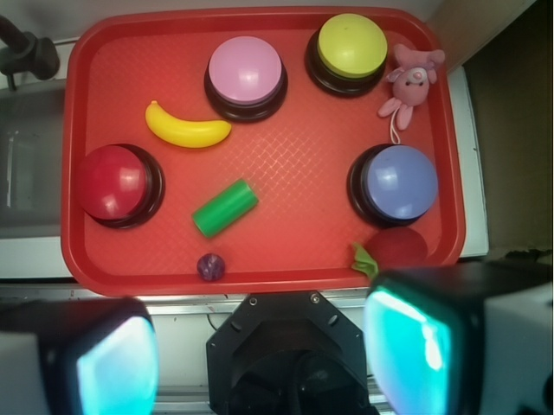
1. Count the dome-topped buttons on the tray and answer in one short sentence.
There are four dome-topped buttons on the tray.
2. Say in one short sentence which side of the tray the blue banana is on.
The banana is yellow rather than blue, and it is on the left side of the tray.
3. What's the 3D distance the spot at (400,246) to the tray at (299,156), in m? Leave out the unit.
0.133
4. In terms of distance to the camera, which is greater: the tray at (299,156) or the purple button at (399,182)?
tray
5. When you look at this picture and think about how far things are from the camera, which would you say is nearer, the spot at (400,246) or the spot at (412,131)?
spot at (400,246)
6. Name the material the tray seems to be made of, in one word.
Plastic
